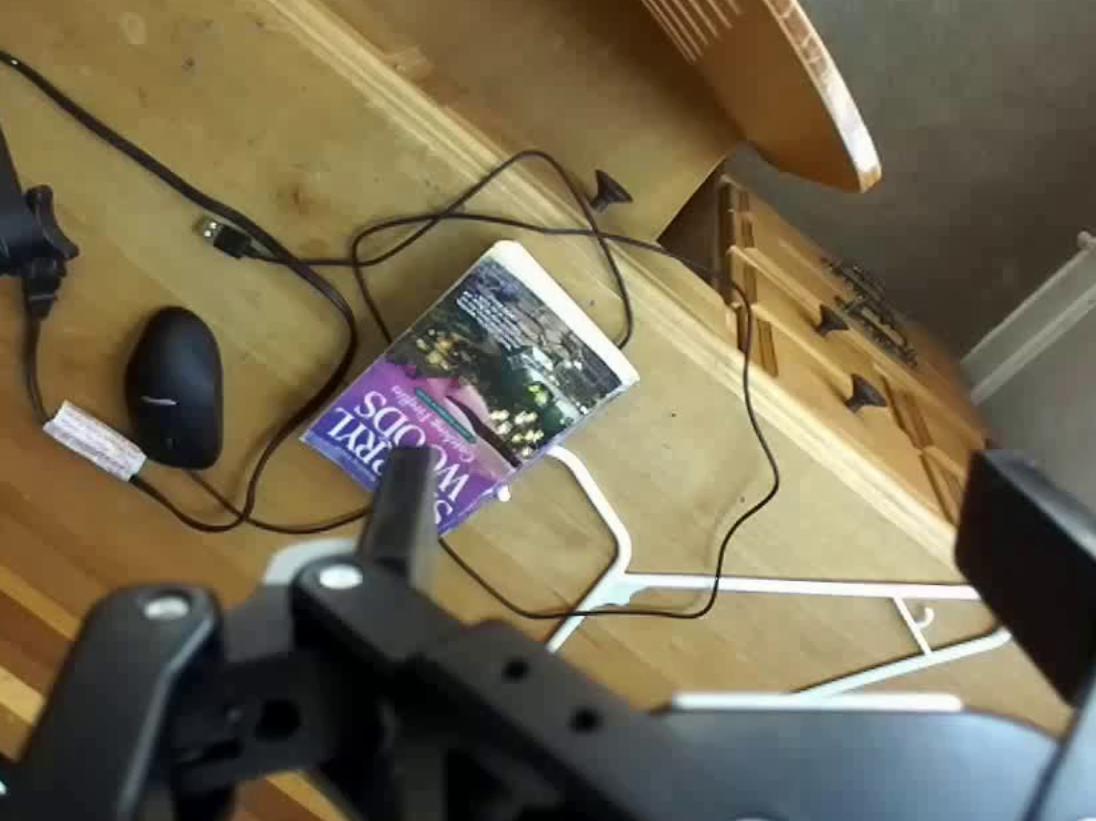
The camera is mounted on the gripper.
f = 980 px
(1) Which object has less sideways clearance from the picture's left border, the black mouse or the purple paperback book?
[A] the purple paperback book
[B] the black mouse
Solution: [B]
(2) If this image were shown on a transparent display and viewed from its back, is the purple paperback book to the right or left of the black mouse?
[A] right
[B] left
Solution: [B]
